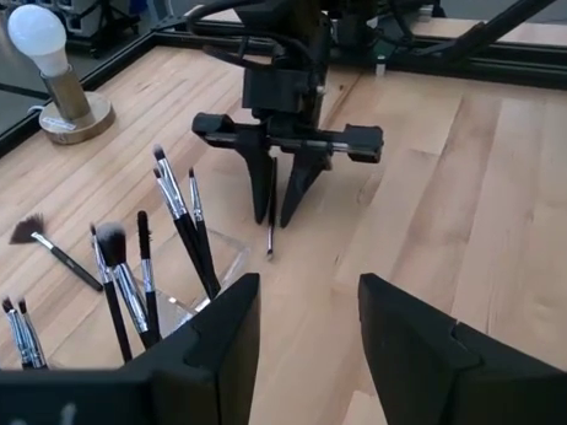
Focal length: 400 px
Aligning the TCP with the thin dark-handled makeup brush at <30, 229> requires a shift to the left.
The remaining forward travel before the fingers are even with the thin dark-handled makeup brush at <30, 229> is 30 cm.
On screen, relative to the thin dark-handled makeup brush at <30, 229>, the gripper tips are lower.
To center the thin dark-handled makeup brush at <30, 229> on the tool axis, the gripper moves 27 cm to the left and 9 cm down.
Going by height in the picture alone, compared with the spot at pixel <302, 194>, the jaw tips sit lower.
